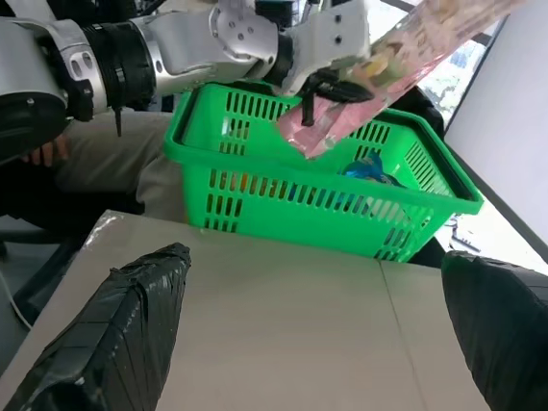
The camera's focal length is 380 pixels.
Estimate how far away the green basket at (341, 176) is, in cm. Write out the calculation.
Actual size ≈ 35.9 cm
Edges: (165, 145), (482, 201)
Size in pixels = √((482 - 165)² + (201 - 145)²) = 322 px
Depth = focal length × actual size / size in pixels = 380 × 35.9 / 322 = 42.4 cm
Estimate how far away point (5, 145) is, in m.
0.226
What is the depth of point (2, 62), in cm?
20.8
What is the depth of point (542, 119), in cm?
82.9
